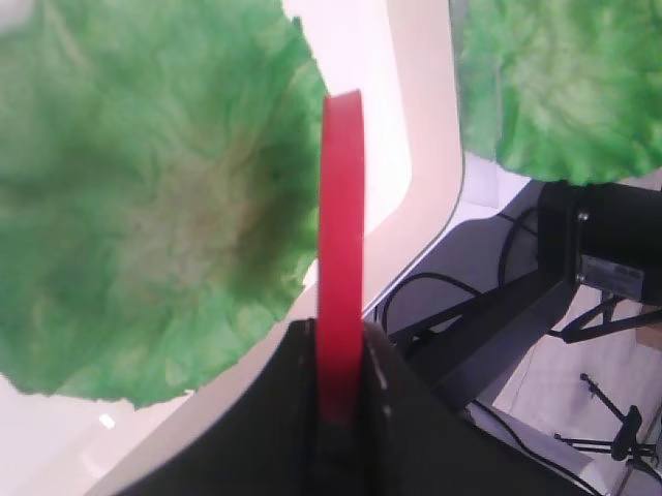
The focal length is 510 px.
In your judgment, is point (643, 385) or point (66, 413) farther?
point (643, 385)

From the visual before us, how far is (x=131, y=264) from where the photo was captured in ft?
0.445

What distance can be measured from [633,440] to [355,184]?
4791mm

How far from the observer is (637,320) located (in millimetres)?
433

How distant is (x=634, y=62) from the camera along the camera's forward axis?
0.221 meters

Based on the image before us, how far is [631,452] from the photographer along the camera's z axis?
3903 millimetres

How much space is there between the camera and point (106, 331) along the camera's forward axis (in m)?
0.136

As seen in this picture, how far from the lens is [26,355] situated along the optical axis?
124 millimetres

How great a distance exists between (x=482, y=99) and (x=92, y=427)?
22.1cm

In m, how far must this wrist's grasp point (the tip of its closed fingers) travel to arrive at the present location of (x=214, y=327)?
0.055

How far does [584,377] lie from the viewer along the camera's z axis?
3760mm

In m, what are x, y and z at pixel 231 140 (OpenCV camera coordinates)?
(-0.029, -0.024, 0.146)

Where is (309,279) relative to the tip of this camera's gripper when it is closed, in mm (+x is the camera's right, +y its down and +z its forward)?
(-11, -4, 100)

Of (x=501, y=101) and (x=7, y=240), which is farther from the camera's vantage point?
(x=501, y=101)

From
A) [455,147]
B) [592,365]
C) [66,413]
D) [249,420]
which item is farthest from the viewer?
[592,365]

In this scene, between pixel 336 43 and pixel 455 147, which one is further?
pixel 455 147

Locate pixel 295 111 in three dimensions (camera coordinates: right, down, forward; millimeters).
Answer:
(-12, -36, 158)

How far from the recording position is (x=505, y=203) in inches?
13.85

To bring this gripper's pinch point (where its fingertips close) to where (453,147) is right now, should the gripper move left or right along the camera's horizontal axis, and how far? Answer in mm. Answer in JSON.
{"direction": "right", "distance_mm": 56}

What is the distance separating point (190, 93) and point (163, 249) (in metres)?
0.043

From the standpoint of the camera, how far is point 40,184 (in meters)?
0.116

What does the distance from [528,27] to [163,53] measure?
0.182 m

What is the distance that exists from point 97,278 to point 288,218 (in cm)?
6.2

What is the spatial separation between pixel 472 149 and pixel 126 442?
20.6 cm

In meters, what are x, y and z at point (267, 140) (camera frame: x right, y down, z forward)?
(-0.020, -0.026, 0.155)

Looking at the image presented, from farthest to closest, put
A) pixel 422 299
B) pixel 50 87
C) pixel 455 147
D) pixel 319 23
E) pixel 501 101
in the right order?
pixel 422 299
pixel 501 101
pixel 455 147
pixel 319 23
pixel 50 87

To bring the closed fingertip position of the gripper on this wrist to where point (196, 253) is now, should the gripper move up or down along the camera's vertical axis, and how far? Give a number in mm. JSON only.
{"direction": "up", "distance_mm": 20}
